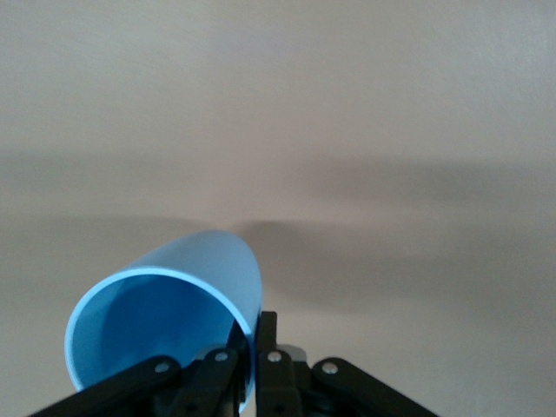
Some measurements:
What's the camera depth reading for pixel <95, 244>?

I'd estimate 28.8cm.

Please compute the straight-line distance between pixel <499, 229> and pixel <95, 244>.

That's roughly 33.9cm.

Which object has the greater depth, pixel <161, 335> or pixel <418, 264>?

The more distant is pixel <418, 264>.

Guess how far pixel <407, 220> is from the lens.

Roughly 27.2cm from the viewpoint.

How far is it from pixel <342, 310> over to pixel <329, 342>?

roughly 3.6cm

Depth estimate for pixel <342, 310>, please.

Approximately 30.0cm.

Depth to pixel <329, 342>, please.

About 31.1cm from the camera.

